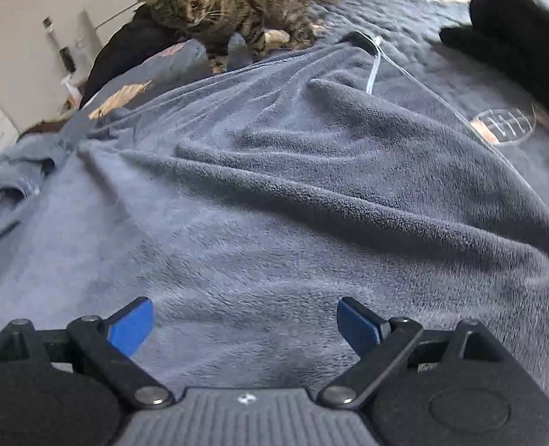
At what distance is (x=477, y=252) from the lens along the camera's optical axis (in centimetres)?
17.2

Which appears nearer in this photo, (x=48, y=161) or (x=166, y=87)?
(x=48, y=161)

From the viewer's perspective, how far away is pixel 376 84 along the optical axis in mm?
366

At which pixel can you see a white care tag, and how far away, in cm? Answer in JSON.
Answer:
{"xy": [374, 65], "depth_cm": 39.9}

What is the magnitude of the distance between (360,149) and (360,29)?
1.574 feet

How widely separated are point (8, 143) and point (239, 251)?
252.9cm

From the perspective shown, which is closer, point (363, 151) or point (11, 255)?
point (363, 151)

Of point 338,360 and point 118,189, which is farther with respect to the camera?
point 118,189

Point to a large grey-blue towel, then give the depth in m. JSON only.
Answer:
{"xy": [292, 203], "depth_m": 0.242}

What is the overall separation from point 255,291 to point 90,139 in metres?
0.588

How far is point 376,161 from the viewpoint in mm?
258

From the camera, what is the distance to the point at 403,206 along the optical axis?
21.9cm

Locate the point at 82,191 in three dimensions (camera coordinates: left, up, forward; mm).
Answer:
(286, 48, 417)

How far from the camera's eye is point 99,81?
129.1 centimetres

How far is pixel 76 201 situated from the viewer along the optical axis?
402 millimetres

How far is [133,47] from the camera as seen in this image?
1.190 m

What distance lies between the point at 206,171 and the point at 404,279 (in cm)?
20.9

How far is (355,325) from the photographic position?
0.113 metres

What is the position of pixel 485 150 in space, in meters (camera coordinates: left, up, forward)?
(-0.174, 0.059, 0.217)
